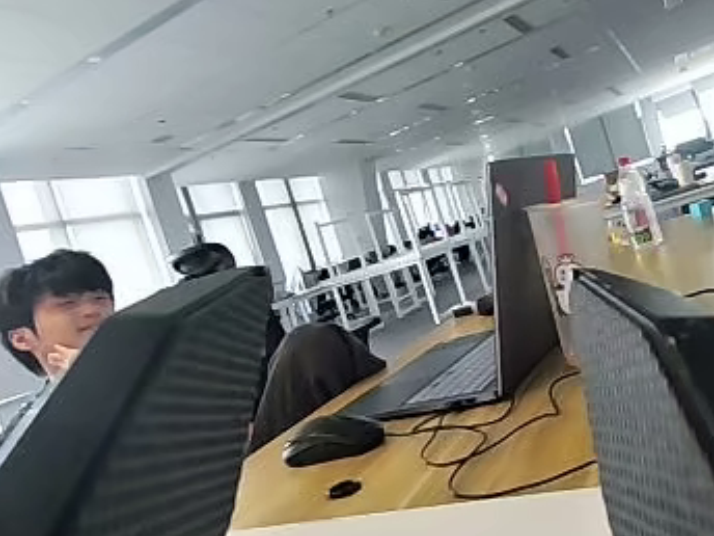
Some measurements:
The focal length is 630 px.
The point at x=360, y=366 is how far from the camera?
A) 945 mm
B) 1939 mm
A
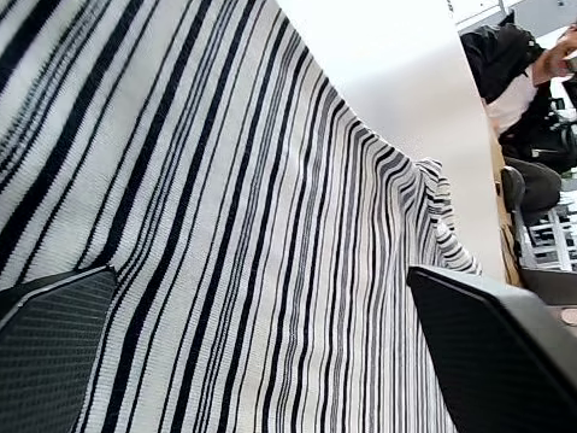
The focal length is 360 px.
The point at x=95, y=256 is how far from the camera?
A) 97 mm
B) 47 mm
A
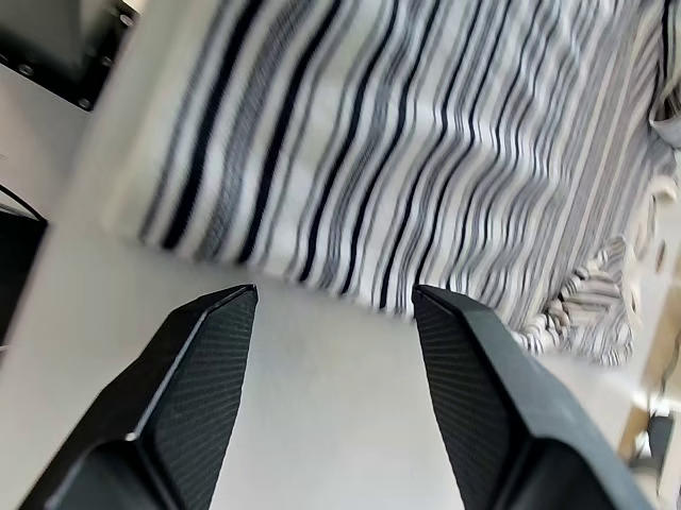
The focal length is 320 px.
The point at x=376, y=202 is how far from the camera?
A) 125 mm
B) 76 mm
A
